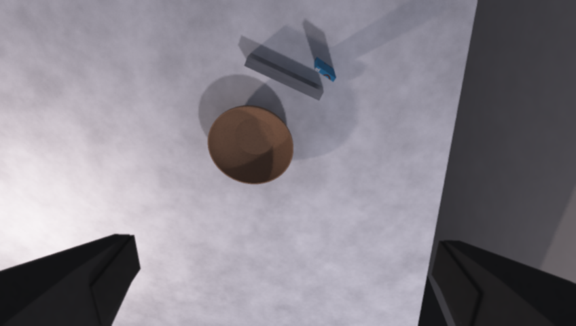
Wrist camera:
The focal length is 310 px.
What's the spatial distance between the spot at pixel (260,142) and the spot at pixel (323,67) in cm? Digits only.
15.0
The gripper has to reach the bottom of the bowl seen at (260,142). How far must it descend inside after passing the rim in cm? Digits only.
3.7
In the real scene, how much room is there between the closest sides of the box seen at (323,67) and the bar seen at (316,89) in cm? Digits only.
2.1
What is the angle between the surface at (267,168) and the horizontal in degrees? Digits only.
48
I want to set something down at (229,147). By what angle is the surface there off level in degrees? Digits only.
38
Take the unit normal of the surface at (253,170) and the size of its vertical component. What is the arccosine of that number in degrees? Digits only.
50
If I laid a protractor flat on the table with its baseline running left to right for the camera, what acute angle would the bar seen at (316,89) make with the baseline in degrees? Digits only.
24
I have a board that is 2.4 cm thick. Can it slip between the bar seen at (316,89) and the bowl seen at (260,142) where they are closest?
Yes.
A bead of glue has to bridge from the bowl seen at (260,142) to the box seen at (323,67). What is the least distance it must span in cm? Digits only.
7.7
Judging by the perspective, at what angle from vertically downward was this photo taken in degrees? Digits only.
30
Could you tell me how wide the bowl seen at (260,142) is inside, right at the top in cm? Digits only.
11.4
